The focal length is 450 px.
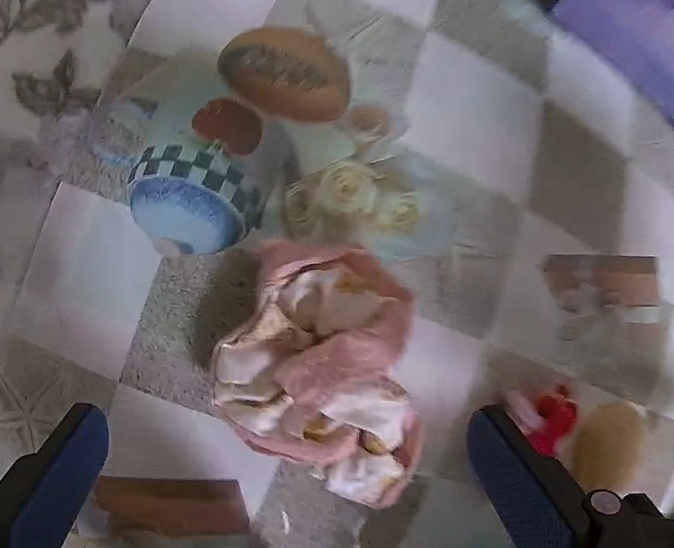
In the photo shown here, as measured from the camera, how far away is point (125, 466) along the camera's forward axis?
0.144 m

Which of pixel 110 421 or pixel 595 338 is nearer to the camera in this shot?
pixel 110 421

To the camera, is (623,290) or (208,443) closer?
(208,443)

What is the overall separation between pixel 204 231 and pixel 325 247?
0.145ft

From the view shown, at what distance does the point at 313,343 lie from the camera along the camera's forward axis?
0.460 feet

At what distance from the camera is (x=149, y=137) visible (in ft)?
0.493

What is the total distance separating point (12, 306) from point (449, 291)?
0.172 metres

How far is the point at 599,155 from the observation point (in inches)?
7.85

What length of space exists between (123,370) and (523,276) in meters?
0.167

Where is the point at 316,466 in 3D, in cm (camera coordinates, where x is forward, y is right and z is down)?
(14.3, -0.6, 6.6)

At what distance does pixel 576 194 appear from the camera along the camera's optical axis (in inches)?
7.64

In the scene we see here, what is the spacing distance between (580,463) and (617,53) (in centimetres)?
22.4

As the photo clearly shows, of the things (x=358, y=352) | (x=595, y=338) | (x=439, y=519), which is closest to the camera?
(x=358, y=352)

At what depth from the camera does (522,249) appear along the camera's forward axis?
0.607ft

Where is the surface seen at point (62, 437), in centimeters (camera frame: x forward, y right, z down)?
(8.3, -6.1, 3.7)

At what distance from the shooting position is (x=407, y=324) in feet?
0.446

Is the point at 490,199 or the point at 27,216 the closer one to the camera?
the point at 27,216

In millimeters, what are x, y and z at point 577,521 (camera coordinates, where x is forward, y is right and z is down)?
(66, 47, 46)

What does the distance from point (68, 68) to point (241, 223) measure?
9.8 centimetres

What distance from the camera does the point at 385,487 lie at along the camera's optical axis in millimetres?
145

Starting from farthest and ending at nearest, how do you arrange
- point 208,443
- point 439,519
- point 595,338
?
1. point 595,338
2. point 439,519
3. point 208,443

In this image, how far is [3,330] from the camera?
135 mm

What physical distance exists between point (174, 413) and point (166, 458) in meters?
0.019
